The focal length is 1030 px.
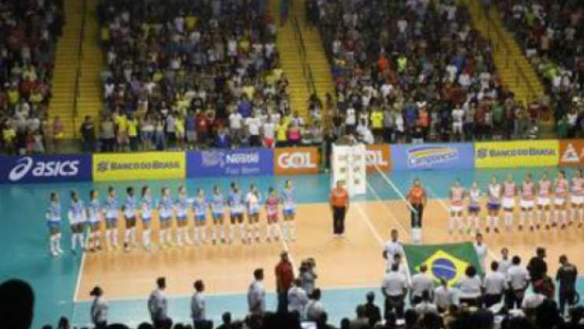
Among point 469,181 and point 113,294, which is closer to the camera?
point 113,294

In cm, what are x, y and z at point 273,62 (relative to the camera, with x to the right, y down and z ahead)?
(-64, -353, 3573)

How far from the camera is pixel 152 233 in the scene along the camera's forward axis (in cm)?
2445

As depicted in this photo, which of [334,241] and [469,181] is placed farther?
[469,181]

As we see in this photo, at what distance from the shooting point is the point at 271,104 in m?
33.1

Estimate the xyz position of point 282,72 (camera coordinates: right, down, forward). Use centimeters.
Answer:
(-34, -314, 3537)

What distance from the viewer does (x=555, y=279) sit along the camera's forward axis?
1935cm

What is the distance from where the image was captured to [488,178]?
30219 millimetres

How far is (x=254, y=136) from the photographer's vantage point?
3178 cm

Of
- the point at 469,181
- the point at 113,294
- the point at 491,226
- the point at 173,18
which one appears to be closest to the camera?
the point at 113,294

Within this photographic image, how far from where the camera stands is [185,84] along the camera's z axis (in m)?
34.6

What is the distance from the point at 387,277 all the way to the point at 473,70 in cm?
1989

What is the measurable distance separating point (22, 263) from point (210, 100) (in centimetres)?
1230

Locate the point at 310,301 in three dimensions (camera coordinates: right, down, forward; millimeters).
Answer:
(284, 2097, 15709)

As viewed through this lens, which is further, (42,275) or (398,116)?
(398,116)

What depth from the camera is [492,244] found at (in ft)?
76.7

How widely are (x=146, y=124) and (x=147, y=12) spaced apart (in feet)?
22.6

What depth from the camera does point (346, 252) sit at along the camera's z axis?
2285 cm

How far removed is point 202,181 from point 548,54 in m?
15.1

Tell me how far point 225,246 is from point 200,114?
30.5ft

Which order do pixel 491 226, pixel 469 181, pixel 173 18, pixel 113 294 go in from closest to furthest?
pixel 113 294
pixel 491 226
pixel 469 181
pixel 173 18

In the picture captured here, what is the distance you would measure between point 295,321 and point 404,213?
22.2m

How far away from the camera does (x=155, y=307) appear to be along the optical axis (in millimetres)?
16631
